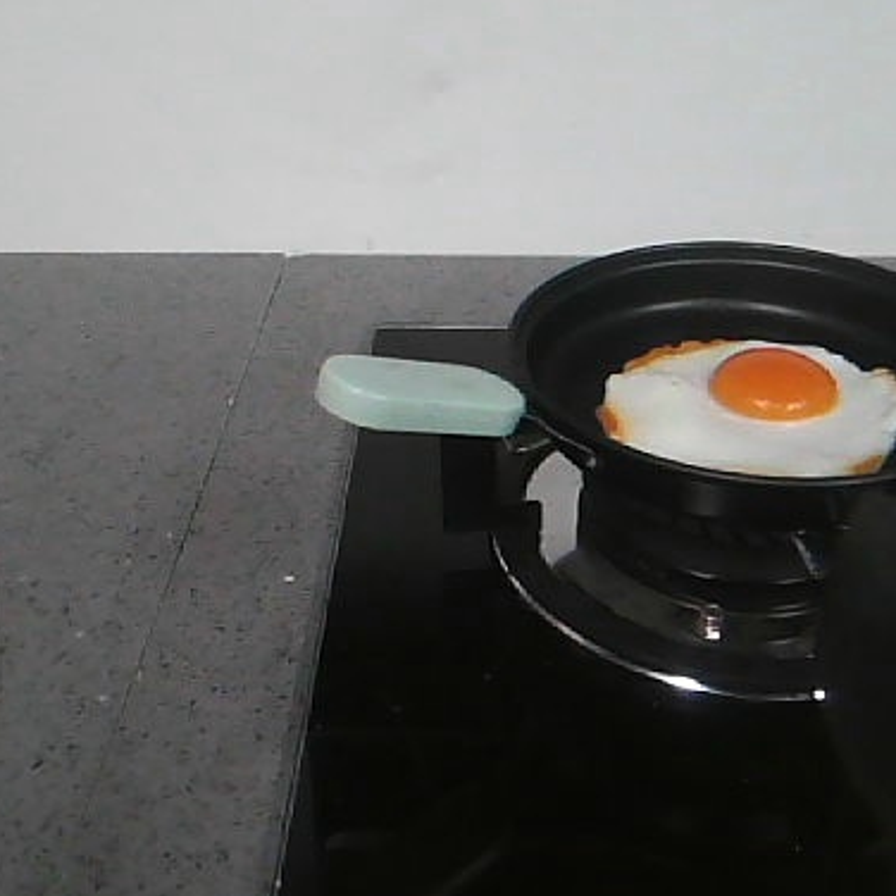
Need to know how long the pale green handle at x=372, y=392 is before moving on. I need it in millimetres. 62
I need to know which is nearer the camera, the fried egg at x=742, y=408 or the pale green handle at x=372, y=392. pale green handle
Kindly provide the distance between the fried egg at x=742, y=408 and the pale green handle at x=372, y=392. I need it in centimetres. 13.8
